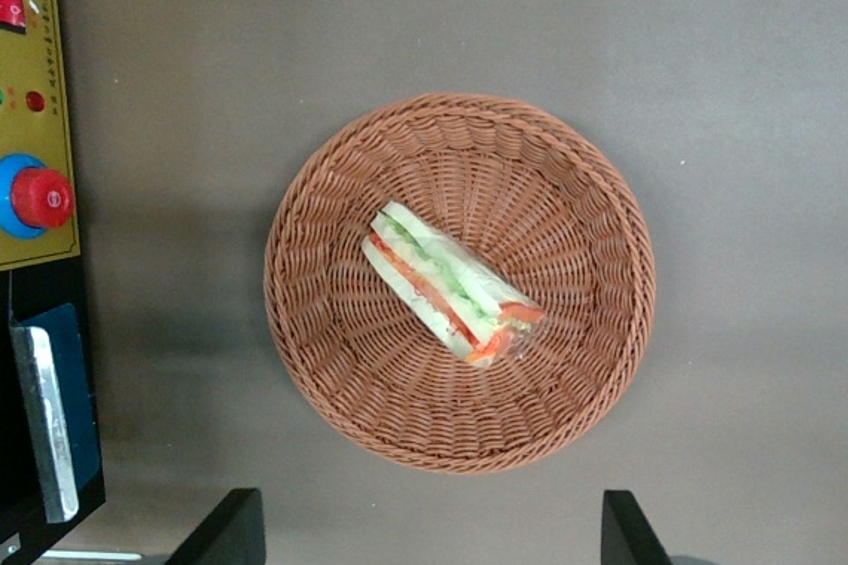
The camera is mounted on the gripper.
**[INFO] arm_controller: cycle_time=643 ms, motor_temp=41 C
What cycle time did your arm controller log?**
643 ms

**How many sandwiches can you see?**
Just one.

**Would you mind estimating how wide the wicker basket at <320, 342> is? Roughly is fine.**
0.29 m

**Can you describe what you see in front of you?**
A wrapped sandwich lies in a woven basket on a plain grey surface, with part of a control panel with a red button at the left edge.

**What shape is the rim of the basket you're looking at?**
The rim of the basket is round.

